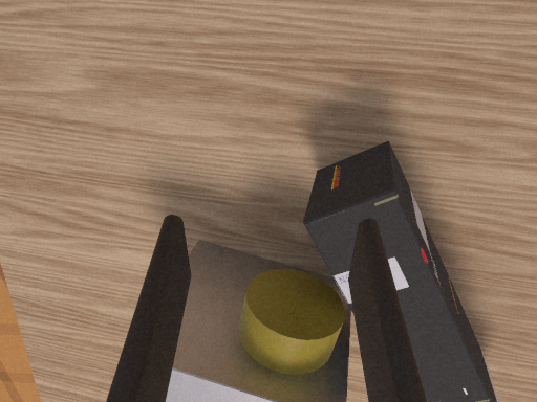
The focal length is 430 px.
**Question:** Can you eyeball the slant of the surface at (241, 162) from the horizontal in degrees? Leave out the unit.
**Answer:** 0

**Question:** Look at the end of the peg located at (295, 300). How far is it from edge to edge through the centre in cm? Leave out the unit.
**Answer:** 5

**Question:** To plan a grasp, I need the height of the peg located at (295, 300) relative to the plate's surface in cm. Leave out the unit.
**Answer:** 2

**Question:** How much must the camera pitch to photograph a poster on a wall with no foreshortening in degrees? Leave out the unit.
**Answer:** 61

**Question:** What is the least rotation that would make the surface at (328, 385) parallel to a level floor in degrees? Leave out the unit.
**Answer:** 90

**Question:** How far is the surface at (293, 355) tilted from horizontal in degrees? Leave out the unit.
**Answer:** 11

